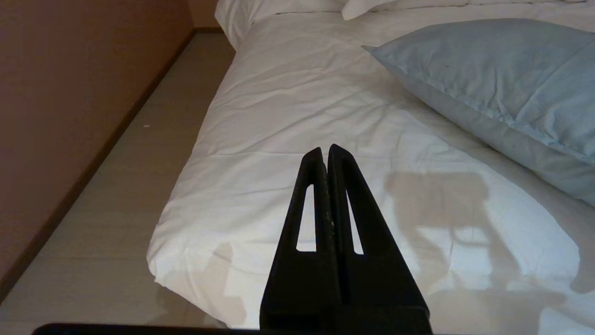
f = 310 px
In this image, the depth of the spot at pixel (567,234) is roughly 39.9 centimetres.
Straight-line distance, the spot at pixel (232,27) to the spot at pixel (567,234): 113.0 centimetres.
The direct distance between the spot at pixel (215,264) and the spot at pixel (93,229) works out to 103.3 centimetres.
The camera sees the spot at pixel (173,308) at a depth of 99.1 centimetres.
